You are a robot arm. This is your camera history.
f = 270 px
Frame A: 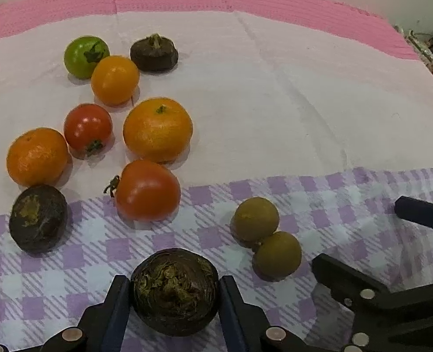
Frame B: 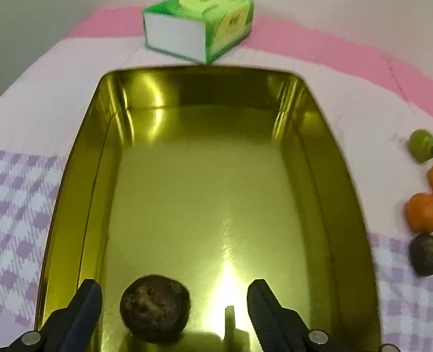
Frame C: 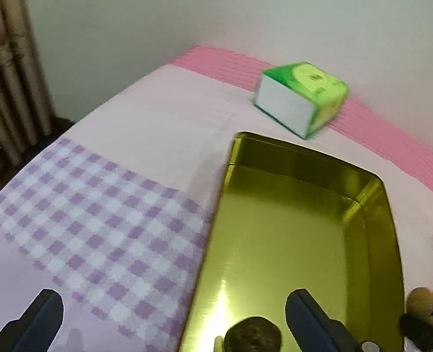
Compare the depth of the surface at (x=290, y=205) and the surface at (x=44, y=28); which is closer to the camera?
The surface at (x=290, y=205)

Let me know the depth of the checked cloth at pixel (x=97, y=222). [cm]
Around 23.0 centimetres

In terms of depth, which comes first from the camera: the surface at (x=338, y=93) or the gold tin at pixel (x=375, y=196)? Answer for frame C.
The gold tin at pixel (x=375, y=196)

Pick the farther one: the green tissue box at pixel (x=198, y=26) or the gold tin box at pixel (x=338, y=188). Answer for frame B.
The green tissue box

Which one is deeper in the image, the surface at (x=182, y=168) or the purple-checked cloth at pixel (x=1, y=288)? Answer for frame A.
The surface at (x=182, y=168)

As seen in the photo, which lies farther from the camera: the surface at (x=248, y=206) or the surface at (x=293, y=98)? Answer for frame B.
The surface at (x=293, y=98)

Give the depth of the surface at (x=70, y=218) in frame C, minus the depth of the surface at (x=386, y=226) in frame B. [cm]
3.0 centimetres

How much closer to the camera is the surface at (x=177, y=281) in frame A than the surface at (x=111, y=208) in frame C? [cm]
14.2 centimetres

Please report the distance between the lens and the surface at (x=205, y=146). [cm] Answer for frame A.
Around 17.9 centimetres

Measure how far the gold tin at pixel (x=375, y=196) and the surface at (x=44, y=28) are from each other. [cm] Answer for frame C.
Around 101.8 centimetres

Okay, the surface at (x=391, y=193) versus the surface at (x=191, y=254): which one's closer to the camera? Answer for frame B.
The surface at (x=191, y=254)

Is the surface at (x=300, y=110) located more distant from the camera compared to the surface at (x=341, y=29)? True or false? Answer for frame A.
False

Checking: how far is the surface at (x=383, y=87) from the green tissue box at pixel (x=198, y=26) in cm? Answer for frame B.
Around 28.1 centimetres

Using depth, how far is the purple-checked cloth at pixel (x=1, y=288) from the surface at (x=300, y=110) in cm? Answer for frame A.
Around 25.2 centimetres

